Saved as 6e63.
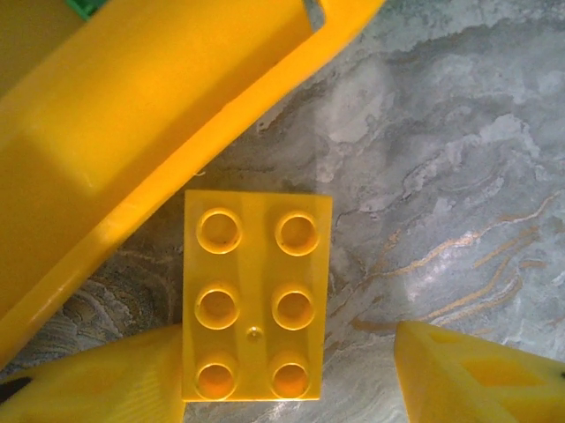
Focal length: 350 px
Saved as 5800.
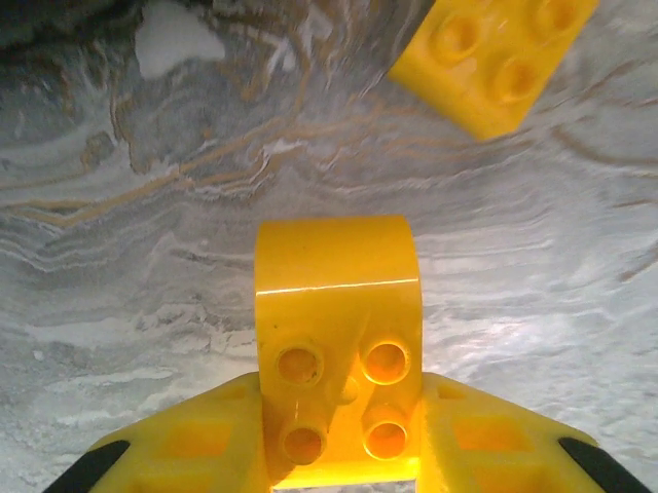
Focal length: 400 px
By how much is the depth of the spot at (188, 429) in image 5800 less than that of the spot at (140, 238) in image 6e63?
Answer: 1.0 inches
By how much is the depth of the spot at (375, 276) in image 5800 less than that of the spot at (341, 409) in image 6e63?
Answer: 1.0 inches
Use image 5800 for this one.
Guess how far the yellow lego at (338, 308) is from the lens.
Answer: 3.0 inches
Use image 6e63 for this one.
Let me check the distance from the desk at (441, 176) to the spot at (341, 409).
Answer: 2.9 inches
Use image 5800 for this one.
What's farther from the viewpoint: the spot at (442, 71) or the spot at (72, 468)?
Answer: the spot at (442, 71)
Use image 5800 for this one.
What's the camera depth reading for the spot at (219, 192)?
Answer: 4.2 inches
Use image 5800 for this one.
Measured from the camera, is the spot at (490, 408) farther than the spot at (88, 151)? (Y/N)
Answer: N
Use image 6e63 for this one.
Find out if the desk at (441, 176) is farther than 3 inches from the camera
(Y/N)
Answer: Y
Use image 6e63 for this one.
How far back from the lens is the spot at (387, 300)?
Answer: 3.9 inches
